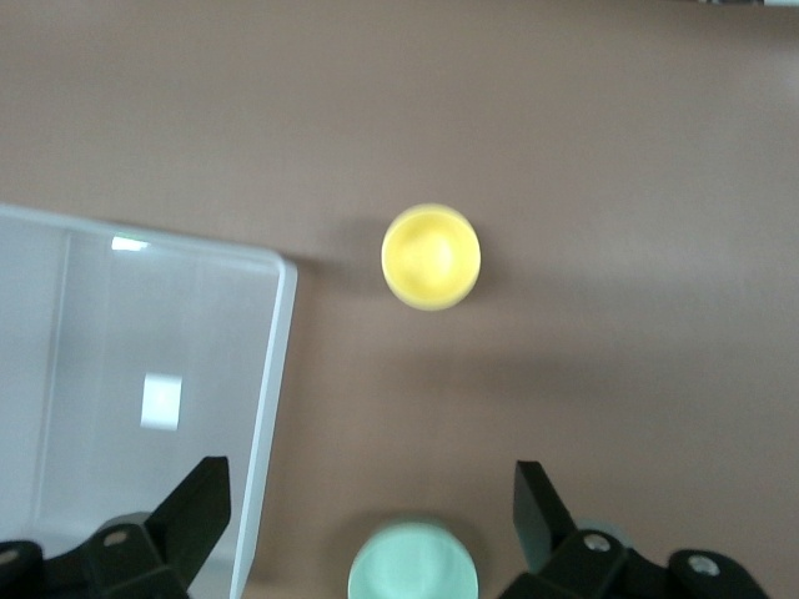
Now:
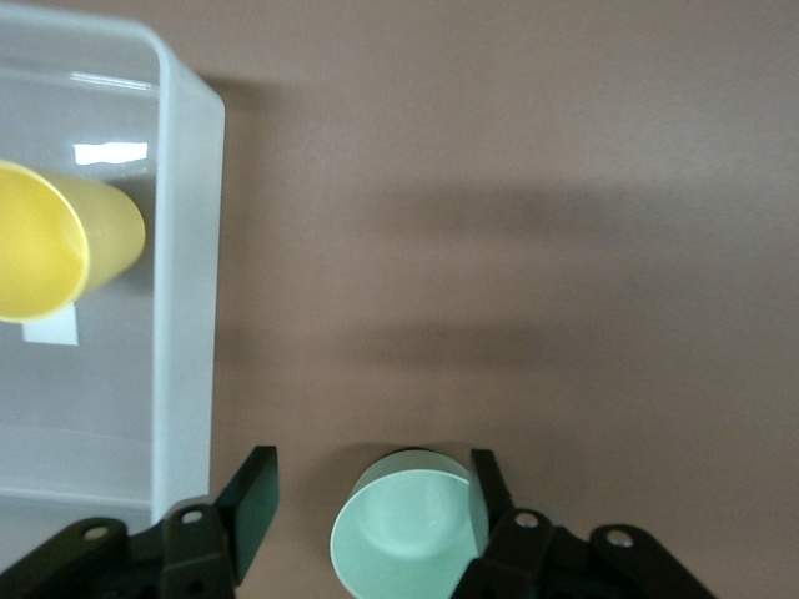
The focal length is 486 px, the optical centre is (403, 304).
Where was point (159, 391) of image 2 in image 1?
[252, 464]
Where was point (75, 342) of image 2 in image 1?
[176, 427]
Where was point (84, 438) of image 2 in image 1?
hidden
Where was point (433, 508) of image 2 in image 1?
[424, 563]
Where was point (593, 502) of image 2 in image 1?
hidden
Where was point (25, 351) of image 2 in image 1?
[139, 435]
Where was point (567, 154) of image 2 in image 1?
[519, 311]
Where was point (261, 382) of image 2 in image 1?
[304, 460]
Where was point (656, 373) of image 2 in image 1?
[587, 464]
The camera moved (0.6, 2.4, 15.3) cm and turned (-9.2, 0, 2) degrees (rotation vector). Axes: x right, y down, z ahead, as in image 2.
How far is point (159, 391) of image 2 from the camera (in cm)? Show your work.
In image 1: (252, 464)
Lens distortion: small
With the camera's turn undone = (252, 464) rotated by (9.2, 0, -2) degrees = (262, 386)
Shift in x = 262 - 159 = 103 px
Pixels from centre = 262 - 403 = -141 px
Depth = (focal length * move right - pixels from centre * move ahead) / shift = (486 * 0.6 - (-141) * 15.3) / 103 = (291.6 - (-2157.3)) / 103 = 2448.9 / 103 = 23.8 cm
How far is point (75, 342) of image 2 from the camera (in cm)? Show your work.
In image 1: (176, 427)
Lens distortion: small
With the camera's turn undone = (176, 427) rotated by (9.2, 0, -2) degrees = (185, 354)
Shift in x = 185 - 75 = 110 px
Pixels from centre = 185 - 403 = -218 px
Depth = (focal length * move right - pixels from centre * move ahead) / shift = (486 * 0.6 - (-218) * 15.3) / 110 = (291.6 - (-3335.4)) / 110 = 3627 / 110 = 33.0 cm
